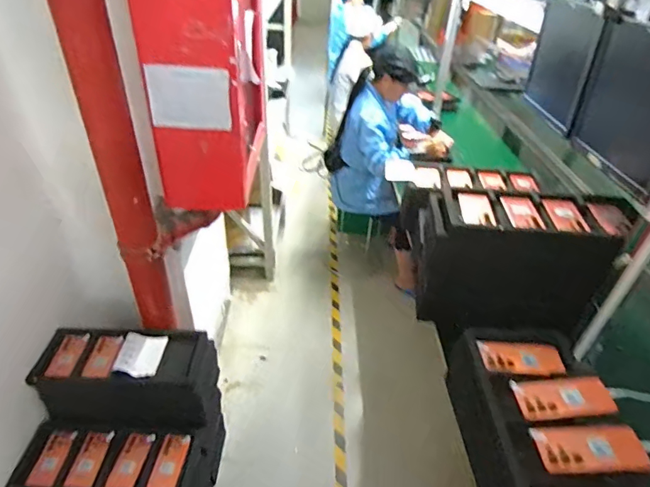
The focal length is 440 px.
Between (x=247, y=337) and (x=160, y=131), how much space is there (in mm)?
1284

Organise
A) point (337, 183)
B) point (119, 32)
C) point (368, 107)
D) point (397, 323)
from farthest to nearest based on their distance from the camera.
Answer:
point (397, 323) → point (337, 183) → point (368, 107) → point (119, 32)

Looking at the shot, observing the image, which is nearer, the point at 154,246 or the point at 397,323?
the point at 154,246

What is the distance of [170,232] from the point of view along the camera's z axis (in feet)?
4.699

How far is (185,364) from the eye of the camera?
136.3 centimetres

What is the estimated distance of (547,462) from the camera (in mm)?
747

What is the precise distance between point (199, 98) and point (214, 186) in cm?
26.9

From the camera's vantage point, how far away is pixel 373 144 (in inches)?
84.10

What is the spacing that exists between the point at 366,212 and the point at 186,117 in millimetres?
1285

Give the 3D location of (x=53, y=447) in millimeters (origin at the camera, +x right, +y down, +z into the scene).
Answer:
(-803, 605, 1232)

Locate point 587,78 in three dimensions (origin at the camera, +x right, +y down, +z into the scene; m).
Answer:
(0.693, -0.428, 1.227)

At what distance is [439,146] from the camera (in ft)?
6.783

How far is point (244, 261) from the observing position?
251.8 cm

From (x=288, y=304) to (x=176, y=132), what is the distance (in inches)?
62.18

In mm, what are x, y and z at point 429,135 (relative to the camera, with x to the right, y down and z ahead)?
(529, -538, 2318)

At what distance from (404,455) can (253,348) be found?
1212 millimetres

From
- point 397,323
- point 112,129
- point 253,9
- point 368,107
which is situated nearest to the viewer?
point 112,129

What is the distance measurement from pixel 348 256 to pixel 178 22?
201.9cm

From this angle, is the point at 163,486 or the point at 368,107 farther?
the point at 368,107

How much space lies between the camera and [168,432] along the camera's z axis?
4.213 ft

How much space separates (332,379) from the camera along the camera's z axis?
2.091 m

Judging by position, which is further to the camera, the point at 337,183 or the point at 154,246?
the point at 337,183

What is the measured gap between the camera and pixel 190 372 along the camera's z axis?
1.353 metres
